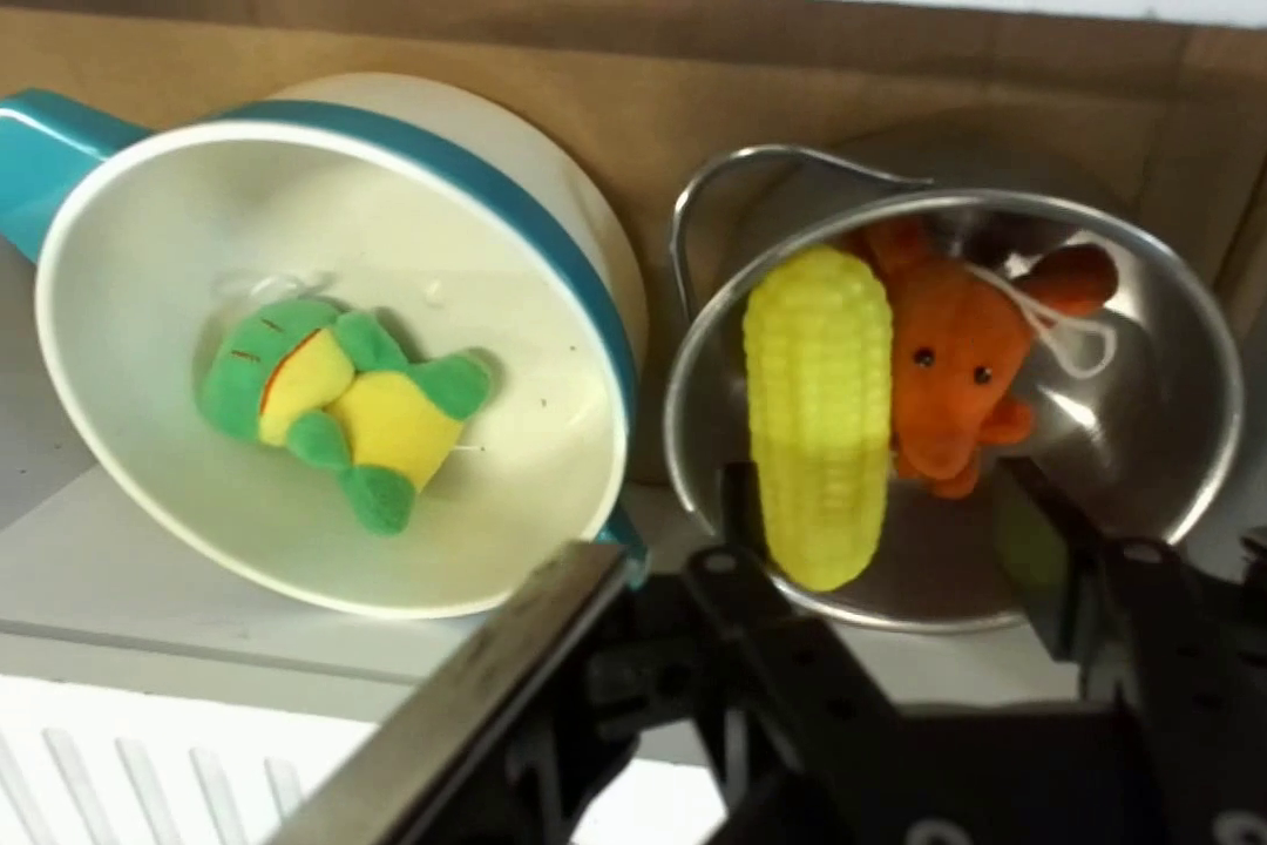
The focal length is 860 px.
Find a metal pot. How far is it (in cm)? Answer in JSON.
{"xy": [1131, 444], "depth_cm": 20.5}
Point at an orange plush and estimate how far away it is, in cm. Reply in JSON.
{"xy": [964, 336], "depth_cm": 19.7}
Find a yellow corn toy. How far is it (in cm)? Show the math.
Position in the image: (819, 324)
Edges: (750, 418), (889, 418)
Size in pixels = 889 − 750 = 139 px
True size ≈ 3.1 cm
Depth = focal length × true size / size in pixels = 860 × 3.1 / 139 = 19.2 cm
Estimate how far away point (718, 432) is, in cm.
21.0
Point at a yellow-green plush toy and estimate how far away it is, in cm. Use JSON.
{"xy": [318, 391], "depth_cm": 21.9}
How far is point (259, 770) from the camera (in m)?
0.20
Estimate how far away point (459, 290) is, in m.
0.23
